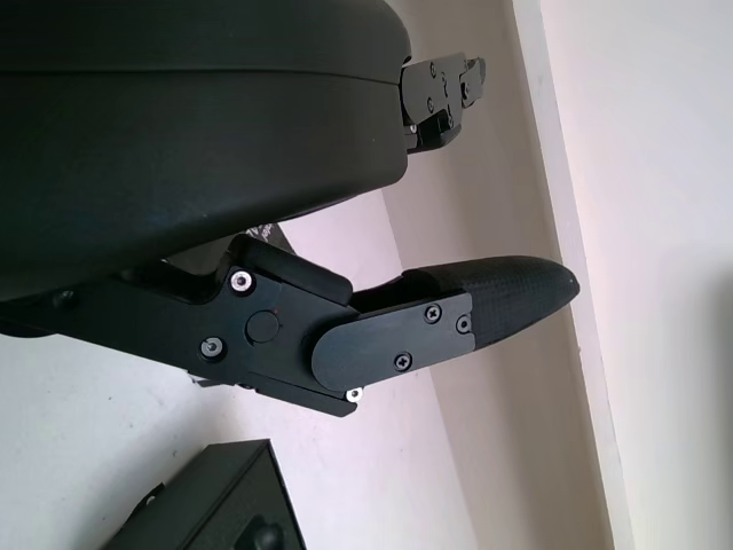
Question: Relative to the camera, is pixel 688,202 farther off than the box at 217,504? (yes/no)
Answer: yes

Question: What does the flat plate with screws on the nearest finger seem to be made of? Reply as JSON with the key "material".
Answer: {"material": "metal"}

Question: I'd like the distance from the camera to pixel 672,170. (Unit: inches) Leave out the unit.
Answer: 11.7

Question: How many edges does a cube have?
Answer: A cube has 12 edges.

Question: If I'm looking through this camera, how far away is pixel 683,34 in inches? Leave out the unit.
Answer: 10.6

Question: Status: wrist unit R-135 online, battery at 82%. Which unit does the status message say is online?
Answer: The unit that is online is R-135.

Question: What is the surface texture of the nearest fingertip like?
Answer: It has a fine, grid-like texture.

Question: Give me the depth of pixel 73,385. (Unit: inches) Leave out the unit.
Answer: 4.3

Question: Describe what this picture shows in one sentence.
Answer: A black robotic hand or gripper with jointed fingers is seen up close above a pale surface, with a dark boxy object below and a light wall to the right.

